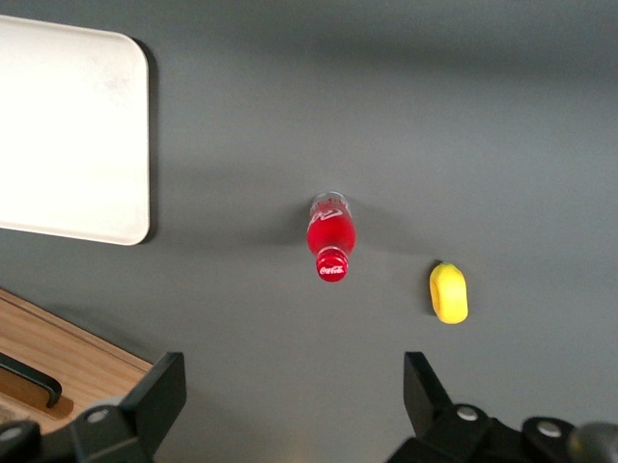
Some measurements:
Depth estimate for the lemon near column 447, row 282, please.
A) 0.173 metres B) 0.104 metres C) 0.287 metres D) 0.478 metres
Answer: D
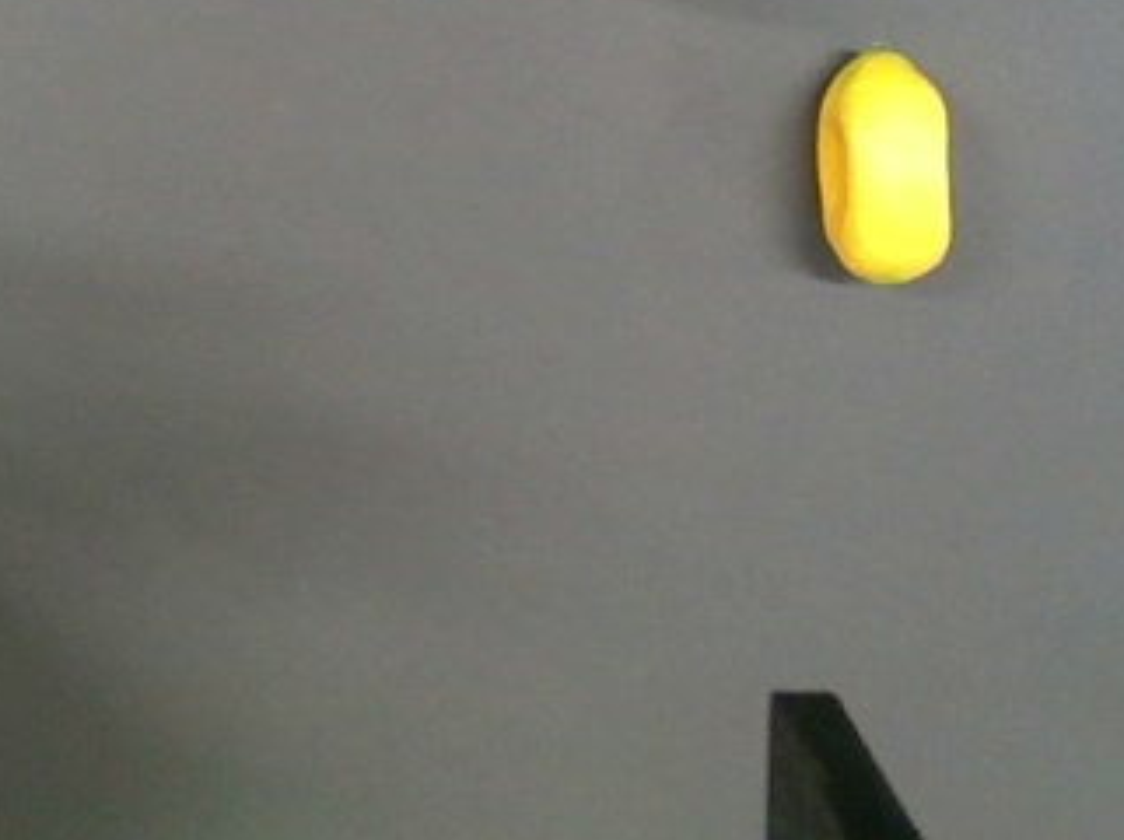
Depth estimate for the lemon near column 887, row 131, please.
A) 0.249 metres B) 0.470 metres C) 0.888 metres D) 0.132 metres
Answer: B
